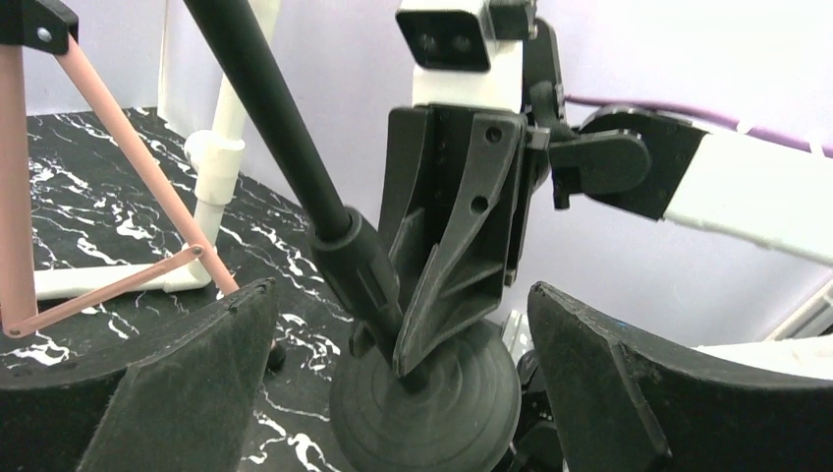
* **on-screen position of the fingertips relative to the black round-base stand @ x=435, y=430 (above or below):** above
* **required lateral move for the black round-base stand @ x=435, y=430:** right
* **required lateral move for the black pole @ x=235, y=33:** left
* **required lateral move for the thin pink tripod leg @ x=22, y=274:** left
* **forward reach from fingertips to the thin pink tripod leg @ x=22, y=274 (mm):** 86
